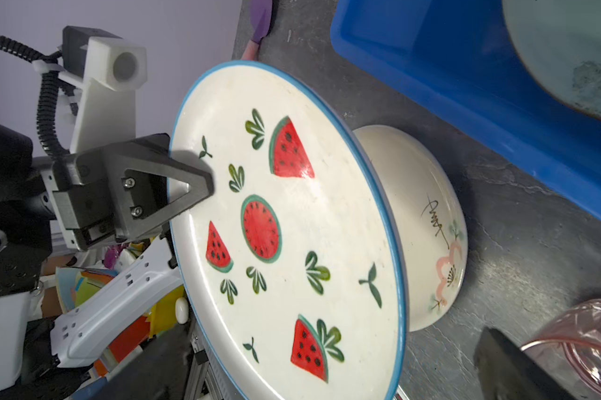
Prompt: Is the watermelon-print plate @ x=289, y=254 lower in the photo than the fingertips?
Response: No.

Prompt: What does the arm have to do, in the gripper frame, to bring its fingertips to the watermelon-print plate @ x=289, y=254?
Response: Move the gripper 0.022 meters to the left, 0.038 meters down and 0.082 meters forward.

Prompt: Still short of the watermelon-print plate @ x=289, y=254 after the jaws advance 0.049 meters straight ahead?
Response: yes

